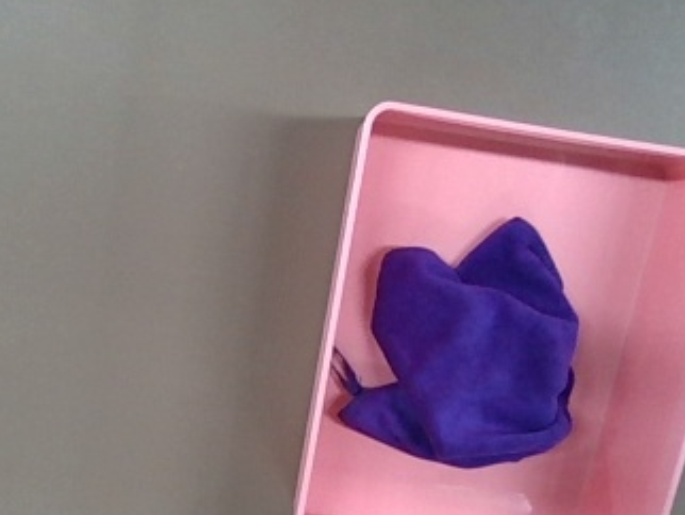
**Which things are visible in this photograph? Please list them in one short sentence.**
A pink bin, a purple fabric item and a grey surface are visible.

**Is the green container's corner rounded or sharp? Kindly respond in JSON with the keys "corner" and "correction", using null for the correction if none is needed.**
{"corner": "rounded", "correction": "The container is pink, not green."}

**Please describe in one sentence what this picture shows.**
A crumpled purple fabric item, possibly a small drawstring pouch, lies inside a pink bin that rests on a plain grey surface.

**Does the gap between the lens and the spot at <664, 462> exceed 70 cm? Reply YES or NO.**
NO

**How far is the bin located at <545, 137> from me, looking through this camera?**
52.3 cm

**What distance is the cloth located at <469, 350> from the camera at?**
56.6 cm

